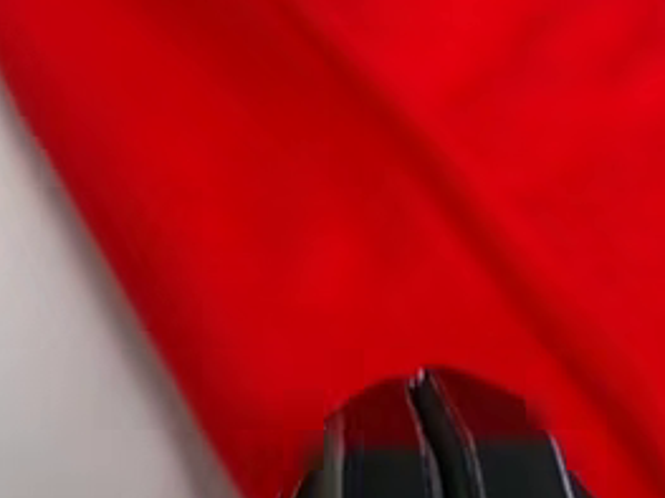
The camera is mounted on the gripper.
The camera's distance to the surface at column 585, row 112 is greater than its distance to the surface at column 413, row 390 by 0.063 m.
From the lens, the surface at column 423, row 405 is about 0.084 m away.
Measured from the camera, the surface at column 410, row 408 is 0.083 m away.
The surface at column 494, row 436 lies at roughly 0.076 m from the camera.
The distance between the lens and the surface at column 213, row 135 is 0.132 m.
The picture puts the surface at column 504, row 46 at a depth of 0.158 m.
